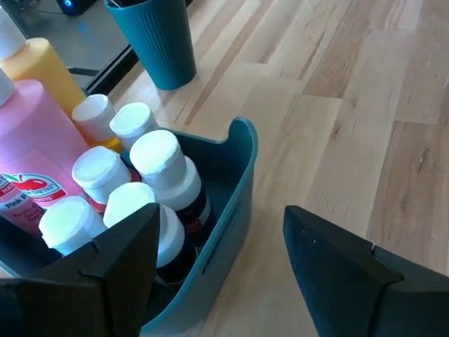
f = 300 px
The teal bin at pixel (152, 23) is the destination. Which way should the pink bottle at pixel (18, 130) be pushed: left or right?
right

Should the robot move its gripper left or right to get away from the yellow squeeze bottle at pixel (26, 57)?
right

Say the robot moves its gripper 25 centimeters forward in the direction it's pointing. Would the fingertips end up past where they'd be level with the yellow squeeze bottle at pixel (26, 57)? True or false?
True.

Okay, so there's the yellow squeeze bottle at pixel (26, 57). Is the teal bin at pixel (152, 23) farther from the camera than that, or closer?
farther

